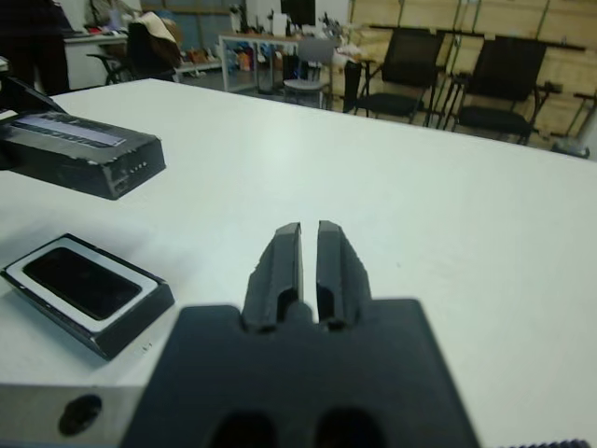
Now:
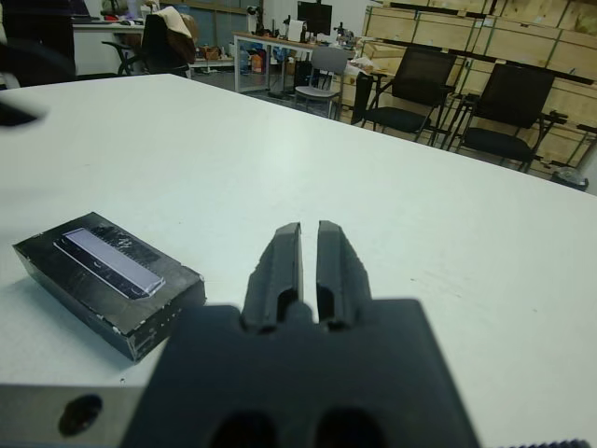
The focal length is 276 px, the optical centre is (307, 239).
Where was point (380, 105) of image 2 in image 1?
[370, 91]
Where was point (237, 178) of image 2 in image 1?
[217, 175]
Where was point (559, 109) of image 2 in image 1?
[553, 80]
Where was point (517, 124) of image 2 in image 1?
[512, 98]
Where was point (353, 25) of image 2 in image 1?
[337, 14]
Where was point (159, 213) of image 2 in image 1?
[138, 215]
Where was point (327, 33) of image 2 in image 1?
[313, 24]
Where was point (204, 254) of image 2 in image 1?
[182, 251]
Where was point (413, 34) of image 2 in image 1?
[399, 17]
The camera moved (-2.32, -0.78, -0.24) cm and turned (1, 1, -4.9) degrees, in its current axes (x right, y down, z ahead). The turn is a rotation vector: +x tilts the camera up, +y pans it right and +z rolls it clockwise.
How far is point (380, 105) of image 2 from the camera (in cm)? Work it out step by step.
In image 1: (370, 91)
Lens distortion: small
With the camera's turn undone = (370, 91) rotated by (-1, -1, 4.9) degrees = (376, 103)
Parallax in x = 376 - 380 = -4 px, too small to triangulate
Depth ≈ 274.5 cm
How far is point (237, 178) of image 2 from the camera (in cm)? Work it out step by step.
In image 1: (217, 175)
Lens distortion: small
With the camera's turn undone = (217, 175) rotated by (-1, -1, 4.9) degrees = (218, 172)
Parallax in x = 218 - 237 = -19 px
Pixels from centre = 218 - 307 = -89 px
Depth = (focal length × move right - pixels from centre × move ahead) / parallax = (276 × (-2.32) - (-89) × (-0.24)) / (-19) = (-640.32 - 21.36) / (-19) = -661.68 / (-19) = 34.8 cm
